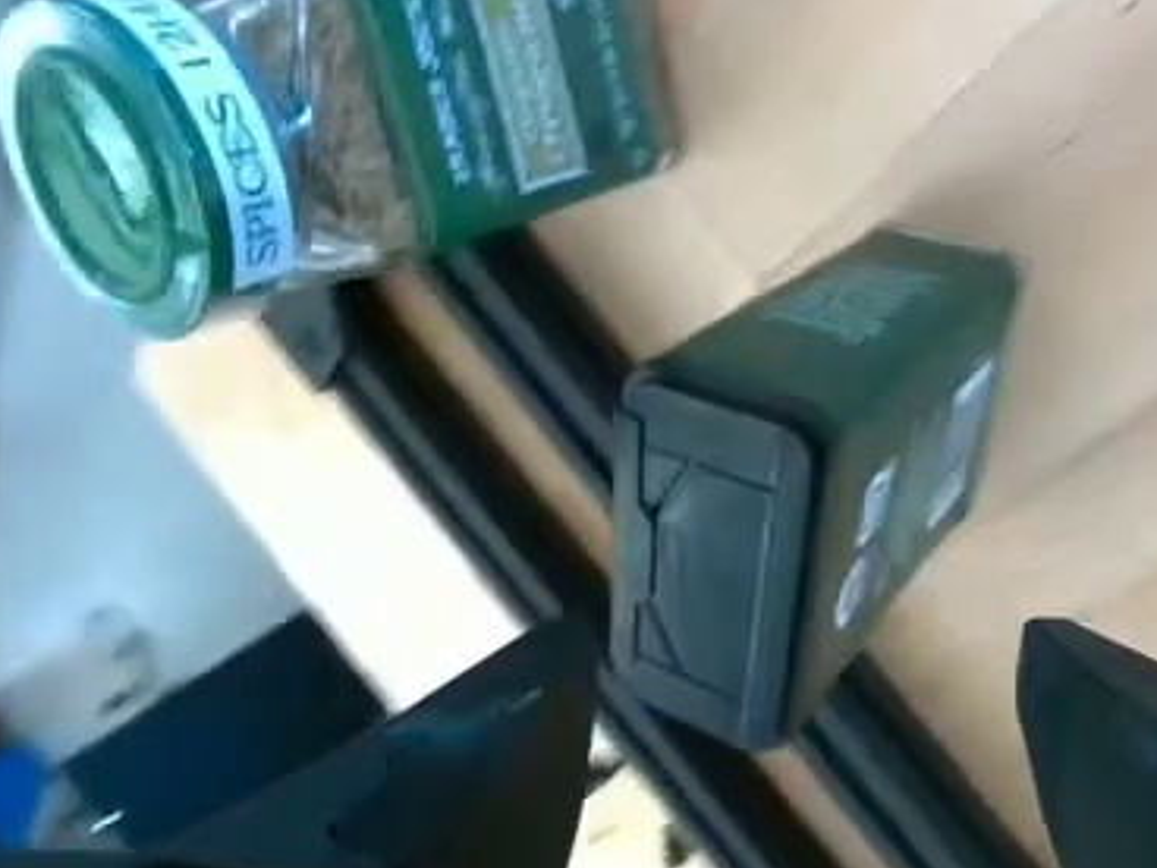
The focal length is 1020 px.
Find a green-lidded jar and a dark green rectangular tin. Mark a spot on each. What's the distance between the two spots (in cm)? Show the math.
Green-lidded jar: at (281, 133), depth ≈ 13.4 cm
Dark green rectangular tin: at (803, 422), depth ≈ 11.5 cm
Gap across the image ≈ 7.8 cm
Depth gap = 13.4 − 11.5 = 1.9 cm
Distance = √(gap across the image² + depth gap²) = √(7.8² + 1.9²) = 8.0 cm
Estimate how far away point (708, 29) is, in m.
0.195
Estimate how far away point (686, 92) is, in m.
0.203
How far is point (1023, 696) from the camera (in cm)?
10.2
